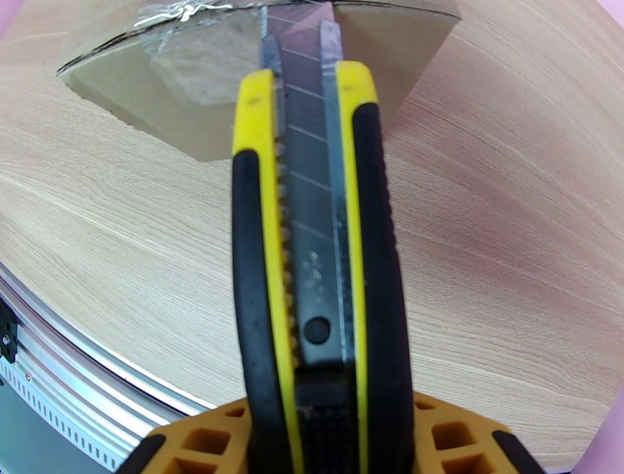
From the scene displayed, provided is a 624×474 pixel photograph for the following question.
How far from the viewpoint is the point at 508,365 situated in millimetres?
246

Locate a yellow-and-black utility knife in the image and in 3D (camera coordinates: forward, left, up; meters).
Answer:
(312,257), at (0.062, 0.002, -0.002)

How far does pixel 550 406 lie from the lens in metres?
0.252

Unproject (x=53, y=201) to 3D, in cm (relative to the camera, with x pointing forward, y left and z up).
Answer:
(22.4, 25.6, 4.1)

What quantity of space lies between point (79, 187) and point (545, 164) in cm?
42.3

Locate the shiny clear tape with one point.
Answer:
(200,58)

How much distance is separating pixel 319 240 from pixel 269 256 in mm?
10

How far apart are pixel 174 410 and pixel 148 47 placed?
0.271 metres

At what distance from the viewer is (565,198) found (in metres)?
0.244

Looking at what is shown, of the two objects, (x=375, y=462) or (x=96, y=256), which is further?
(x=96, y=256)

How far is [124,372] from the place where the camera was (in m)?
0.233

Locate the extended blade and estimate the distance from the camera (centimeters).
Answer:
[300, 93], 6.7 centimeters

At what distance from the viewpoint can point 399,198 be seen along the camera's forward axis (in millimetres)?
237

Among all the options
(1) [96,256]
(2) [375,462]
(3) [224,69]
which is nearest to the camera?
(2) [375,462]

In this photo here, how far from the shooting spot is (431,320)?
0.241m

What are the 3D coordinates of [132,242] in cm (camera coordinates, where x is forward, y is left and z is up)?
(22.9, 15.1, 0.2)

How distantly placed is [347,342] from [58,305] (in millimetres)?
309

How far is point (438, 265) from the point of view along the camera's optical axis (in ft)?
0.786

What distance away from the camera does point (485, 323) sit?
0.798 ft
